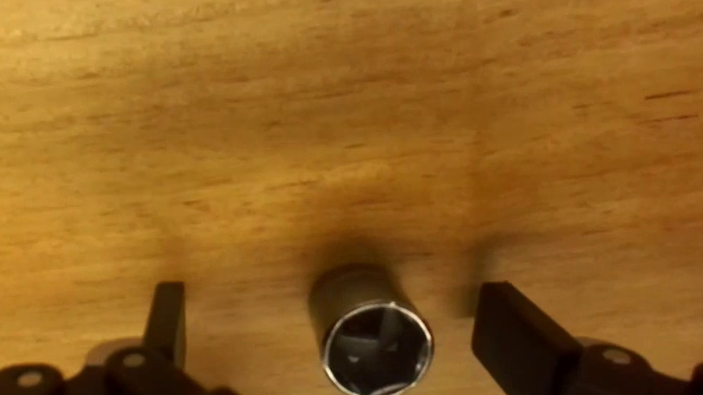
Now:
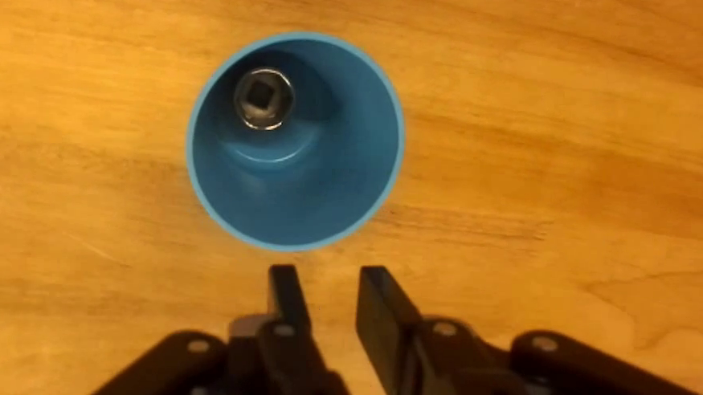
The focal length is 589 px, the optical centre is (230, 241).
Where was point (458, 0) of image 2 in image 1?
out of view
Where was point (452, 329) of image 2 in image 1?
on the gripper
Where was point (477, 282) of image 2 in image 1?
out of view
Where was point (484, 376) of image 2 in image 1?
on the gripper
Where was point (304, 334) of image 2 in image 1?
on the gripper
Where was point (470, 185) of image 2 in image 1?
out of view
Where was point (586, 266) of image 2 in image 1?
out of view
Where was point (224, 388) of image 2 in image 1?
on the gripper
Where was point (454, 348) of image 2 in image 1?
on the gripper
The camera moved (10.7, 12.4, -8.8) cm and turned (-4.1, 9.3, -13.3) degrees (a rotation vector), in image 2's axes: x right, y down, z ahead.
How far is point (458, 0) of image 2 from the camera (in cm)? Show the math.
Match in image 1: out of view, so can't triangulate
Depth by eye: about 27.2 cm
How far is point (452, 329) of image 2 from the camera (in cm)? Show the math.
Match in image 1: it moves with the camera, so can't triangulate
Depth by eye: about 12.9 cm
